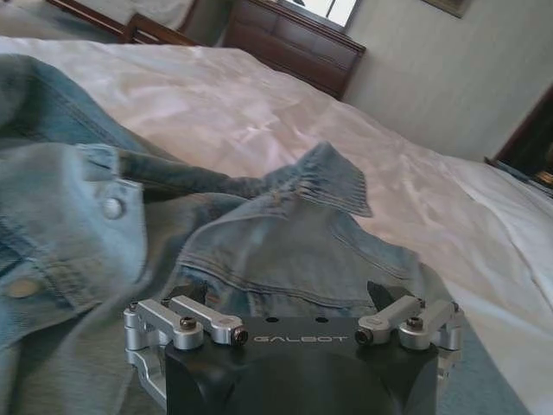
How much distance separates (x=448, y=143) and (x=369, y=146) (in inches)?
104.56

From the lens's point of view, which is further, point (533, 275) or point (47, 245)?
point (533, 275)

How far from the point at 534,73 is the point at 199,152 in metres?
3.476

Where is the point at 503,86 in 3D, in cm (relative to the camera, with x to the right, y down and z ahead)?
(202.8, -107.6, 295.2)

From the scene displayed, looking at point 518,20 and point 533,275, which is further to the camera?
point 518,20

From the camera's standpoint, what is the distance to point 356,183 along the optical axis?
37.7 cm

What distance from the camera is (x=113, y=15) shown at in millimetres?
2753

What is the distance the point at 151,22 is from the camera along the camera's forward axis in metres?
1.549

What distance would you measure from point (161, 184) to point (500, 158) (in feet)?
11.604

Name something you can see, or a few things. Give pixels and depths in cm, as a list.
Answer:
- jacket (285, 251): 37.3 cm
- folded collar (324, 176): 36.3 cm

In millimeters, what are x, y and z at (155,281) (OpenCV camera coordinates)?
(-95, 59, 273)

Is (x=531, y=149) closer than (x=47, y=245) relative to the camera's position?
No

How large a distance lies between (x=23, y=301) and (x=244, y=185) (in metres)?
0.271

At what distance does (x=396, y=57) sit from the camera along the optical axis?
10.027 ft

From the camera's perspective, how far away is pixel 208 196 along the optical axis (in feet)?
1.104

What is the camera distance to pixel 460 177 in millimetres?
1148

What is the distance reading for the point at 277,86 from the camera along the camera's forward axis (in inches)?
45.52

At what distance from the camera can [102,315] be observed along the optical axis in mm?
231
